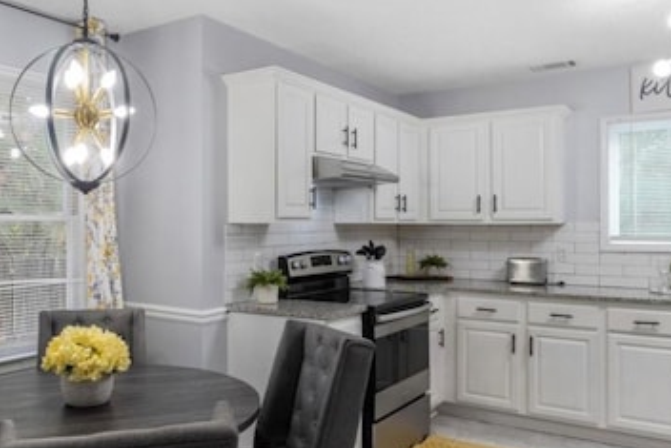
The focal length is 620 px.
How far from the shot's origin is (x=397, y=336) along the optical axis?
3687 mm

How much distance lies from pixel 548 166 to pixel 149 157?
2861 millimetres

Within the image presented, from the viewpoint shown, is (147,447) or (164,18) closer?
(147,447)

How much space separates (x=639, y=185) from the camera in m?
4.74

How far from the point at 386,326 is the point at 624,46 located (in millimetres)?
2380

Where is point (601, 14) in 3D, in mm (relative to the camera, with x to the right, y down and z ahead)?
(1420, -1132, 3563)

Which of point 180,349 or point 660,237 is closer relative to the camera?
point 180,349

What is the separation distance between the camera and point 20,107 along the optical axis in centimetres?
314

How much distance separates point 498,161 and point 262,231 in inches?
80.4

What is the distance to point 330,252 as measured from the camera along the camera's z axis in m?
4.35

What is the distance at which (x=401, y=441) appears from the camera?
12.2 ft

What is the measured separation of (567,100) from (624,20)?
4.05 feet

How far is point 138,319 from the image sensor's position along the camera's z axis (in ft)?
9.38

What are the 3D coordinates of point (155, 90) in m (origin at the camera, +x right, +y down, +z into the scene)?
(-1.06, -0.78, 3.54)

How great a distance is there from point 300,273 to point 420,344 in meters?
0.87

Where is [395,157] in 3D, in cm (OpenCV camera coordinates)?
(43, -49, 470)

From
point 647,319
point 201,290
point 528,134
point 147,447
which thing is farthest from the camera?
point 528,134

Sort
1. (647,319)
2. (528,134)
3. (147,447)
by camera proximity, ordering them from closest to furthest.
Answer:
(147,447) < (647,319) < (528,134)

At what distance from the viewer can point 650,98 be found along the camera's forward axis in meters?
4.57

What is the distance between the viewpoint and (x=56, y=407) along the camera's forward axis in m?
2.01

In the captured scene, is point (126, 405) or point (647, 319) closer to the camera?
point (126, 405)

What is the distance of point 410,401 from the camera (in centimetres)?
385

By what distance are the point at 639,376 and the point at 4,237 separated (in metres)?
3.79
